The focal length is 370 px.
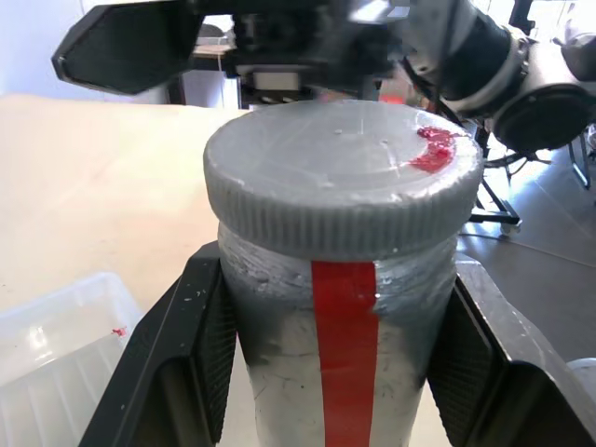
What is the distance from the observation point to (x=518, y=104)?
262 mm

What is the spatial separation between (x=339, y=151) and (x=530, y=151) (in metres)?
0.28

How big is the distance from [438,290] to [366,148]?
0.03 m

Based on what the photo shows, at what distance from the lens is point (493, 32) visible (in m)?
0.24

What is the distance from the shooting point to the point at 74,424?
0.20 meters

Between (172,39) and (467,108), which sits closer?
(172,39)

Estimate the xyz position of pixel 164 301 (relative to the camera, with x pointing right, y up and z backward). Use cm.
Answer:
(-2.5, -1.4, -6.9)

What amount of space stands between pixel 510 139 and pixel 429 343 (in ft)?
0.87

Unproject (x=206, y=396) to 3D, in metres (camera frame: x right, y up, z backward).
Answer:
(-0.016, -0.030, -0.064)

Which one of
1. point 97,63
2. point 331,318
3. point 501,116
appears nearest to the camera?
point 331,318

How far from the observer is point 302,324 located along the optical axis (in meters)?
0.06

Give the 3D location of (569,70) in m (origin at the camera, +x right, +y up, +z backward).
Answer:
(0.187, 0.107, -0.249)

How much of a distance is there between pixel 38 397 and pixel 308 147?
23.9 centimetres

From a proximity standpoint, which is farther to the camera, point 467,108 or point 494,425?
point 467,108

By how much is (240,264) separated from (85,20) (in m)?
0.09

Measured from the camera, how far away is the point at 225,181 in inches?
2.29

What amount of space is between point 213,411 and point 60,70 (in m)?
0.09

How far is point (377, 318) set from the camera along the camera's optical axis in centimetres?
6.0

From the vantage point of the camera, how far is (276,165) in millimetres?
61

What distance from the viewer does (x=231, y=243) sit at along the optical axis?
0.07m

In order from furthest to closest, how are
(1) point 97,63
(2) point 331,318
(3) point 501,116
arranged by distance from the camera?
(3) point 501,116
(1) point 97,63
(2) point 331,318

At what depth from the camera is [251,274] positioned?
6.3 cm

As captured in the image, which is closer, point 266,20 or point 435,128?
point 435,128
